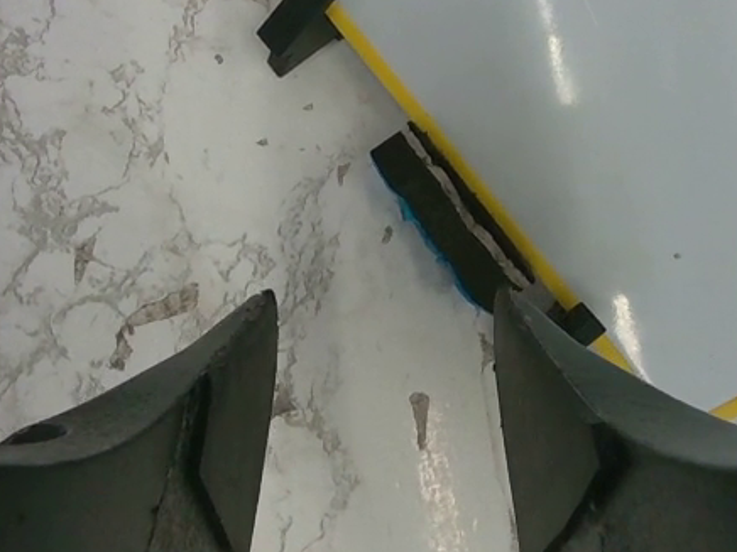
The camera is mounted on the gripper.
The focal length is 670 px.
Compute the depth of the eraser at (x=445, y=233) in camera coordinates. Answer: 22.9 centimeters
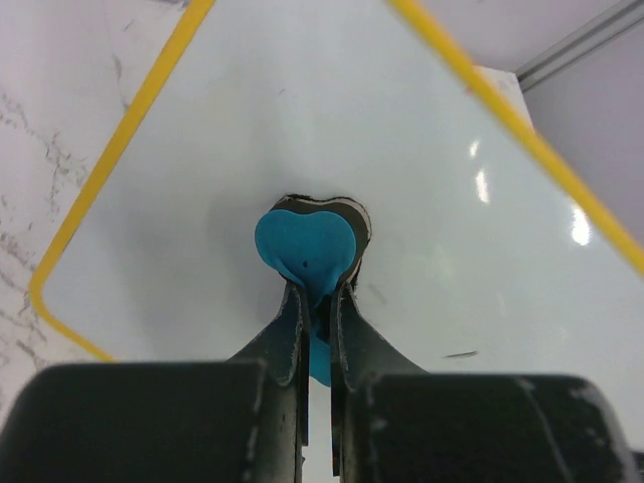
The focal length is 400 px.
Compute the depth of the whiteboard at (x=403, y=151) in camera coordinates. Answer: 14.1 centimeters
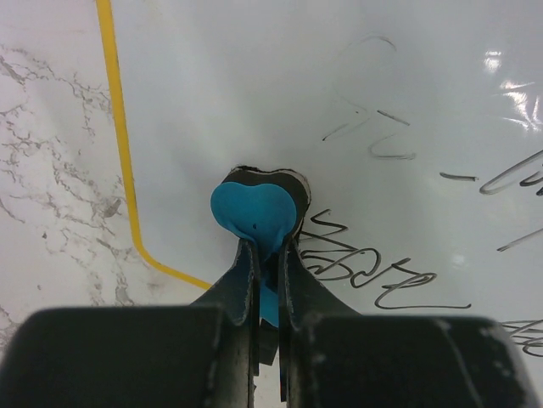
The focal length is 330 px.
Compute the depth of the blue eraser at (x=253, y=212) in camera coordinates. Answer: 13.5 centimeters
